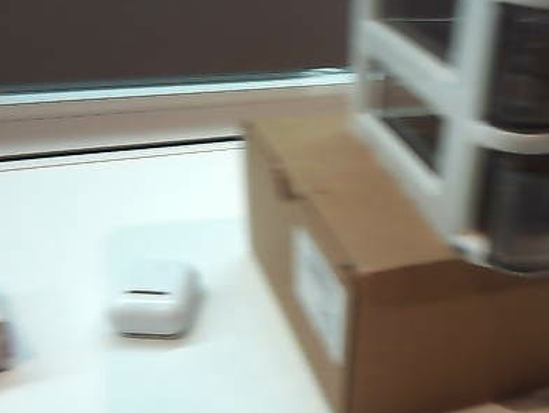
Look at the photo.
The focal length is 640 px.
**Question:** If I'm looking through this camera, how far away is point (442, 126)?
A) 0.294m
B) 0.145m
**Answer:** A

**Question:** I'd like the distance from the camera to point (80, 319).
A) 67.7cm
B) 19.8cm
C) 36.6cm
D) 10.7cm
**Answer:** C

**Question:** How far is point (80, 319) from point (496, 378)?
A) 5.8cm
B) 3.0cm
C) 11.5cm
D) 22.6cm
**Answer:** D

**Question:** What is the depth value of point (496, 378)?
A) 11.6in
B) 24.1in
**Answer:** A

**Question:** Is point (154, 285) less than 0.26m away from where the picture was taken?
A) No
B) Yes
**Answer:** A

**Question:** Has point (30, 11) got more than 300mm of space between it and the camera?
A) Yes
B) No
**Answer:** A

